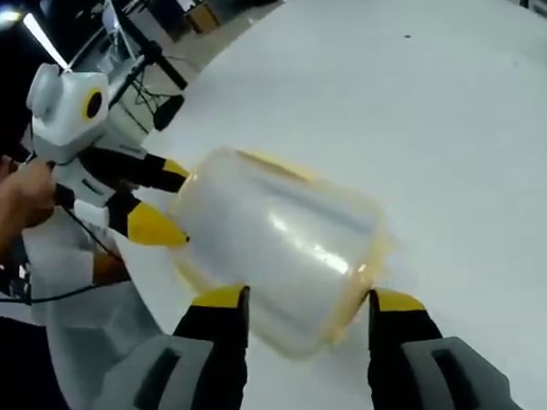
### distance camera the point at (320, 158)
Roughly 233 mm from the viewpoint.

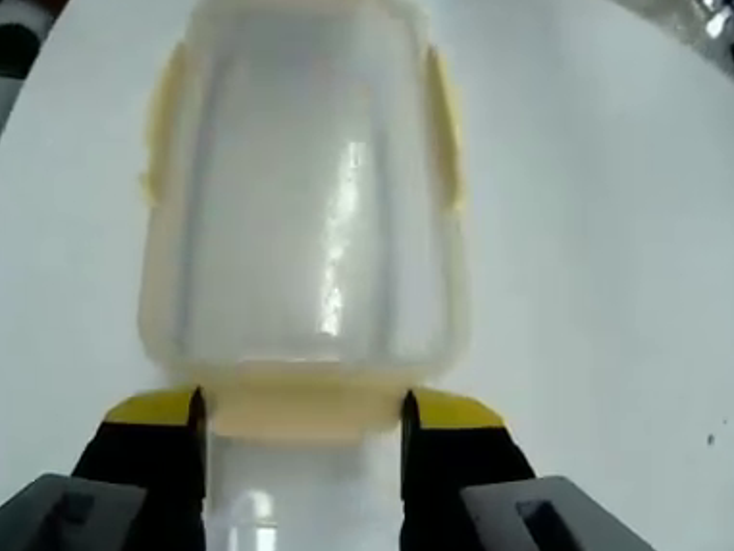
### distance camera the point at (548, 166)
Roughly 259 mm from the viewpoint.

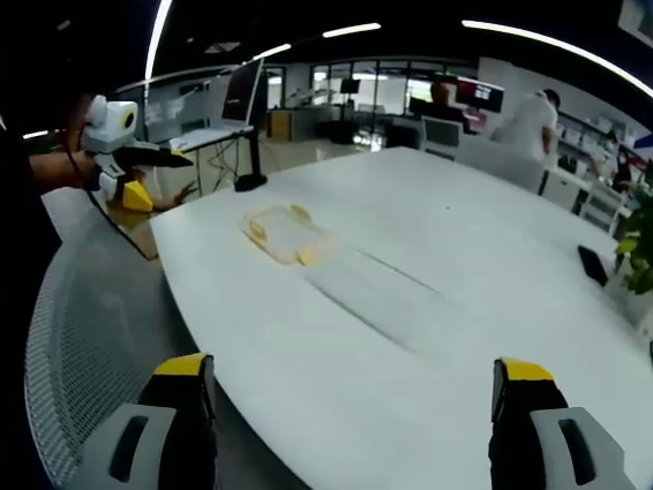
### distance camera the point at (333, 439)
Roughly 167 mm from the viewpoint.

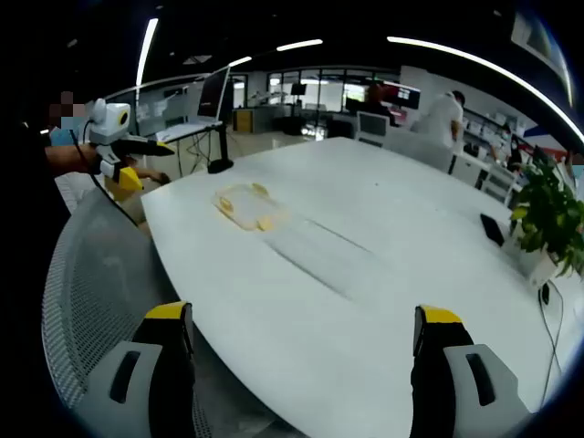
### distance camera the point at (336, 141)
Roughly 1043 mm from the viewpoint.

